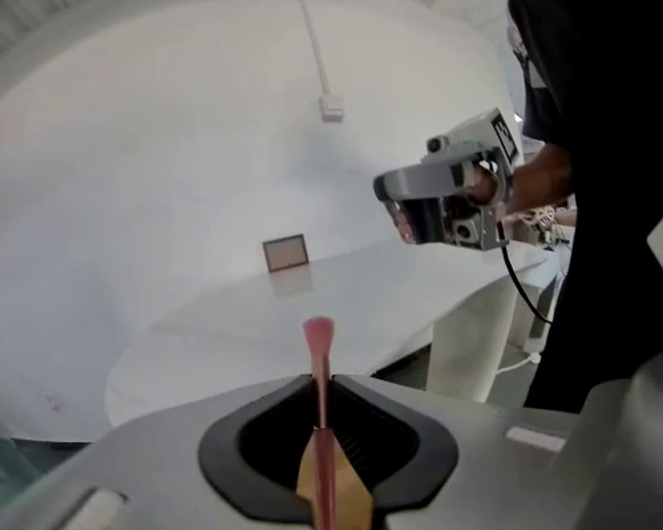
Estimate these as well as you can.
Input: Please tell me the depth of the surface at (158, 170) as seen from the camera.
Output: 0.522 meters
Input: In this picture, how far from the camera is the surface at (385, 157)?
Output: 0.830 meters
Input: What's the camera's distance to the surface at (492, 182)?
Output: 0.178 meters
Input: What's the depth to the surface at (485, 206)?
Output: 0.184 meters
